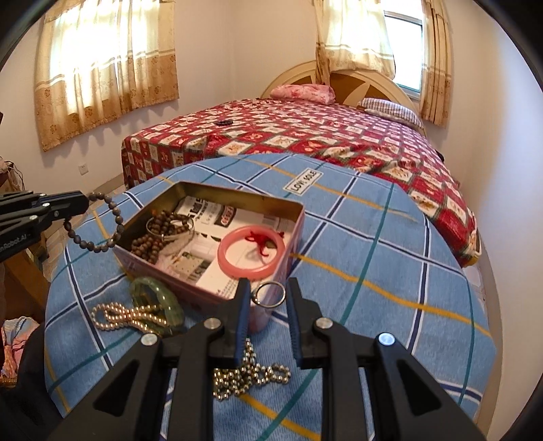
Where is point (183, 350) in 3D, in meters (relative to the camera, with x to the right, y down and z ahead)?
(-0.028, 0.041, 0.059)

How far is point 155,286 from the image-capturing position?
0.165 m

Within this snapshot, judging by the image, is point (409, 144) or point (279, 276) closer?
point (279, 276)

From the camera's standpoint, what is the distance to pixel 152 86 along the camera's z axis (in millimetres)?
1461

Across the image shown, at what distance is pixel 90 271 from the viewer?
0.203m

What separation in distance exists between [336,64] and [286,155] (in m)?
2.078

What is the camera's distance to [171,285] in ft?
0.575

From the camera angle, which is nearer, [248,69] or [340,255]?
[340,255]

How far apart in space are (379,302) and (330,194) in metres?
0.208

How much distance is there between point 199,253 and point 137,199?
0.194 metres

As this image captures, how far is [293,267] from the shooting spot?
0.768 feet

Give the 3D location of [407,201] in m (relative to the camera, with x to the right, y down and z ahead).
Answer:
(0.265, -0.056, 0.318)

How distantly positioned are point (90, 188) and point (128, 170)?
889 millimetres

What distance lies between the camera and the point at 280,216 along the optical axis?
279 millimetres

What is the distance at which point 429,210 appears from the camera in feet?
1.131

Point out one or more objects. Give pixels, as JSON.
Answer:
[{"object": "silver ring", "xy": [269, 294]}, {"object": "pearl strand", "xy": [118, 315]}, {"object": "green jade bangle", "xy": [156, 301]}, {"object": "ball chain", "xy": [251, 373]}]

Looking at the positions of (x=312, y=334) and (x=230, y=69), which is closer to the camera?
(x=312, y=334)

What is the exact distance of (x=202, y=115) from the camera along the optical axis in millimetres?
1146
